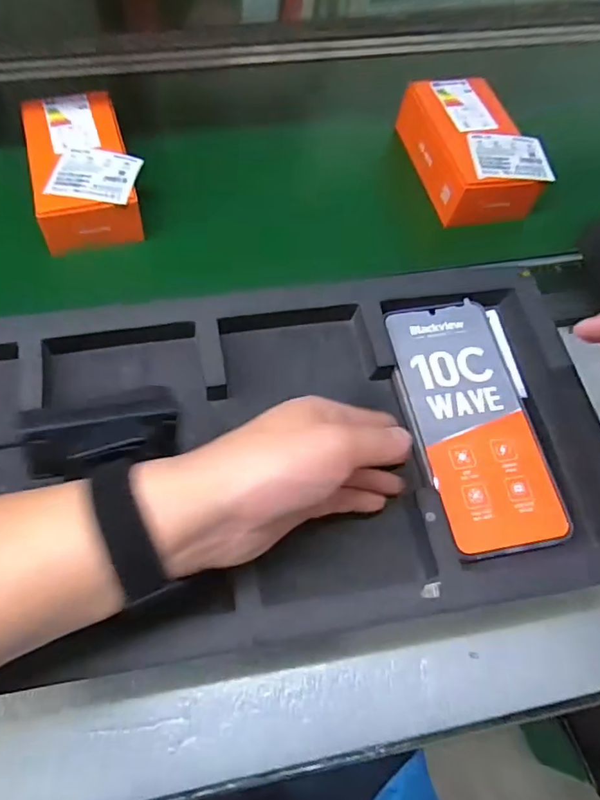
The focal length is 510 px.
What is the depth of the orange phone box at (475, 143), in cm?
60.7
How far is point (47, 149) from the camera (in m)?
0.530
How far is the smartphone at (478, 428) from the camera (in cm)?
33.9
